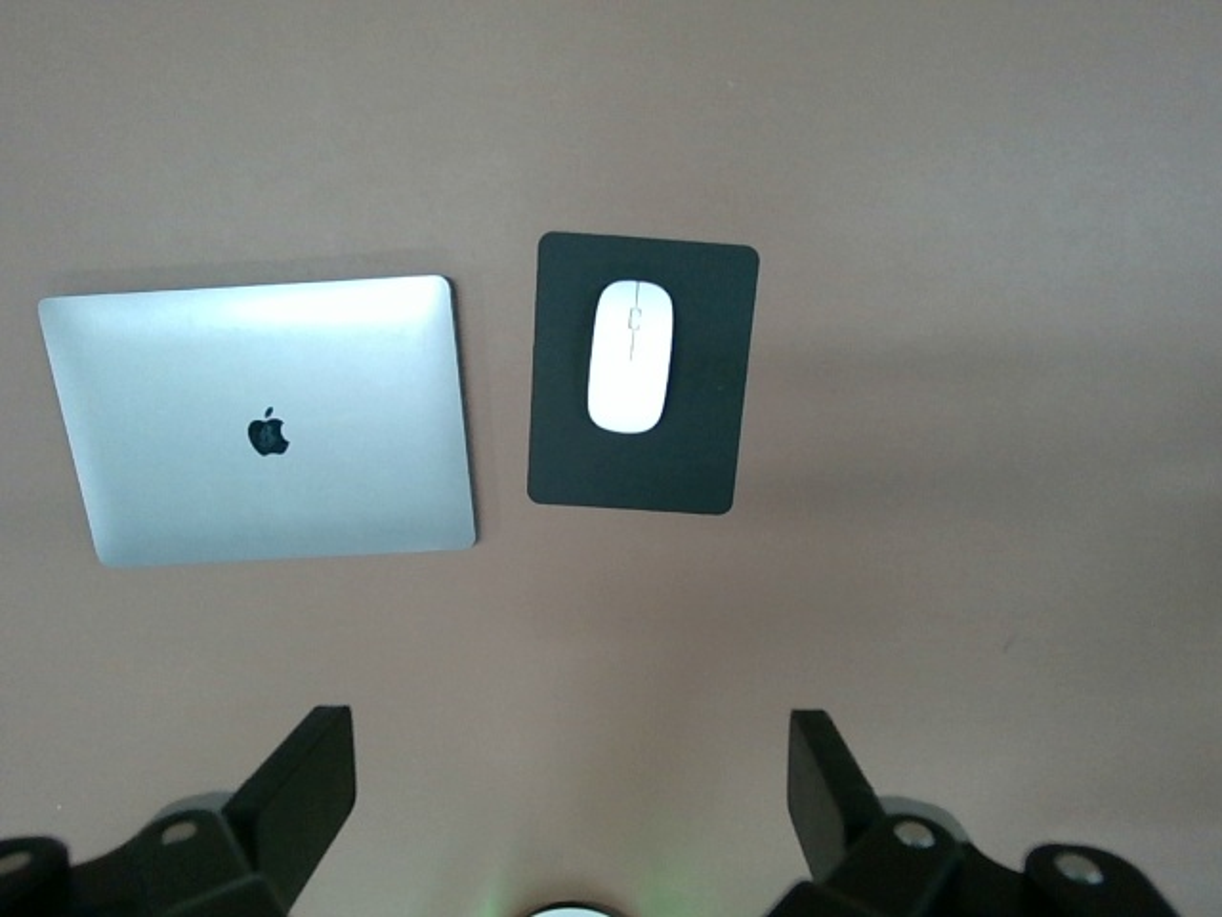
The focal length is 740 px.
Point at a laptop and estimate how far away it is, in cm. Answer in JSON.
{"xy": [281, 419], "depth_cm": 56.7}
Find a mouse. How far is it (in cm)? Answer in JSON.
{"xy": [634, 319], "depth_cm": 53.9}
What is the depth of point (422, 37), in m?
0.511
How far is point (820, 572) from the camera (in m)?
0.616
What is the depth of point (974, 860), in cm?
10.4
